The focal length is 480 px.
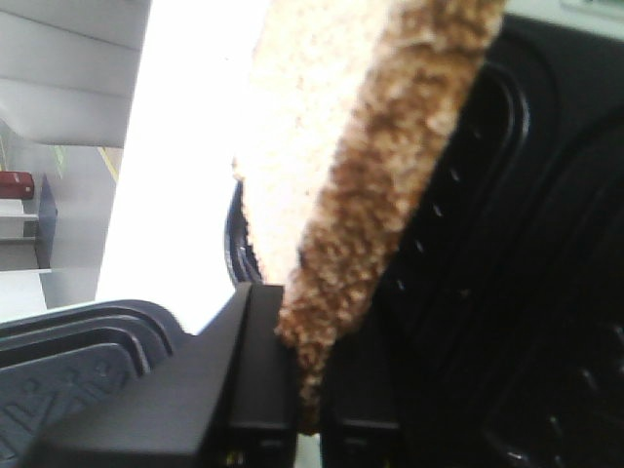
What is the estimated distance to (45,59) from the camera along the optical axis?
1.06 m

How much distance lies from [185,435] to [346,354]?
0.111 ft

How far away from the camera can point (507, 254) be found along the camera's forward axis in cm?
12.0

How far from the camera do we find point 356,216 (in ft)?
0.26

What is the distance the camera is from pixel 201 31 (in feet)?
1.30

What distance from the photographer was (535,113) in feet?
0.38

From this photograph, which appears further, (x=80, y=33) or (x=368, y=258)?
(x=80, y=33)

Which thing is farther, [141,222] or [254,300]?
[141,222]

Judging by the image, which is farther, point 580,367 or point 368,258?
point 580,367

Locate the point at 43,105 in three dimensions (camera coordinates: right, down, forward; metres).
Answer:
(-0.582, -0.230, 1.042)

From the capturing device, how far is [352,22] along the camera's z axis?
0.332 feet

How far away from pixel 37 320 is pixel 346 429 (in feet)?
0.57

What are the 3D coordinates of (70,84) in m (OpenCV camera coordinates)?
(-0.546, -0.288, 1.086)

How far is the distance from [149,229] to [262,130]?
1.058 ft

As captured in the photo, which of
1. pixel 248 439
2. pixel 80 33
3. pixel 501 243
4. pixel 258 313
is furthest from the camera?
pixel 80 33

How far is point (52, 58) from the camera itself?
1.07m

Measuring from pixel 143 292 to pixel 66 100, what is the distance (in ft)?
2.53

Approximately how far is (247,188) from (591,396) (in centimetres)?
14.3

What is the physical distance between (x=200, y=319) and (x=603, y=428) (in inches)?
12.47

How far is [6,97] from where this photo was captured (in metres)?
1.01

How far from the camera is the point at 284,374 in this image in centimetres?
8.3

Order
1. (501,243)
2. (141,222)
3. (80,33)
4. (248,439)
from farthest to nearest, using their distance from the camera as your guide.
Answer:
(80,33), (141,222), (501,243), (248,439)

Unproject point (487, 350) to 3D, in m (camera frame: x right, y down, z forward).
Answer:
(0.045, 0.036, 0.124)
